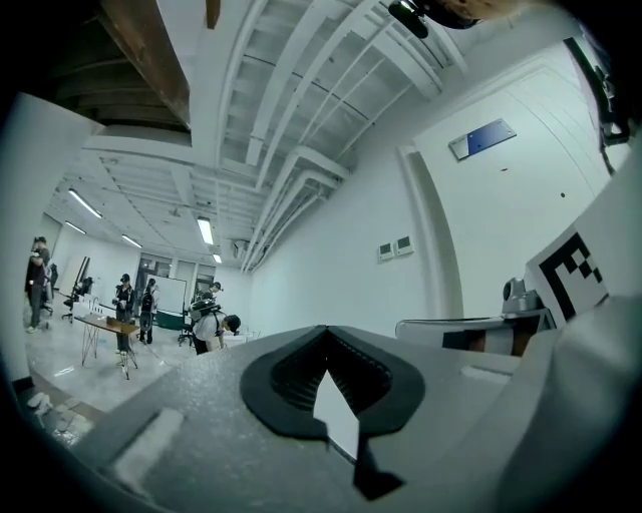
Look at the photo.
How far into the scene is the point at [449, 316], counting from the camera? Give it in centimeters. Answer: 42.5
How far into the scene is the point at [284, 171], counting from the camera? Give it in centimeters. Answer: 109.0
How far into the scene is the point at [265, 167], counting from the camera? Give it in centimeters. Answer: 108.9
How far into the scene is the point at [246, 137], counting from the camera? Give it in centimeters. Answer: 106.8
